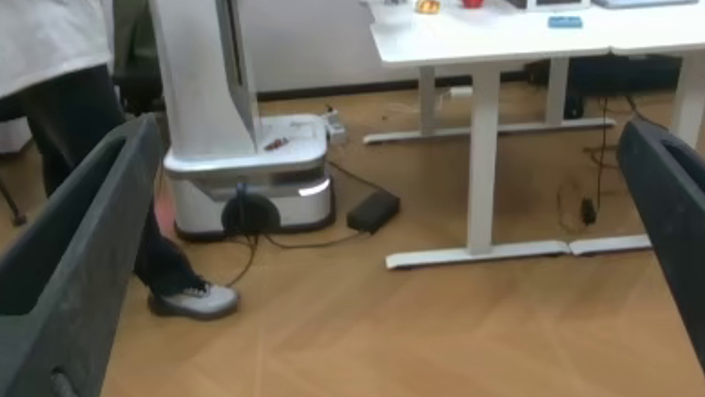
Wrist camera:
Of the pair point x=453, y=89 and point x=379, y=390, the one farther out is point x=453, y=89.
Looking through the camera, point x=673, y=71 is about three hundred four centimetres away.
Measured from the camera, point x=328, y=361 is one hundred fifty-eight centimetres away.
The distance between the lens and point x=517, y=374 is one hundred fifty centimetres.
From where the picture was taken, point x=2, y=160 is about two hundred eighty centimetres away.
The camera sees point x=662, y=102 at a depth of two hundred ninety-eight centimetres.
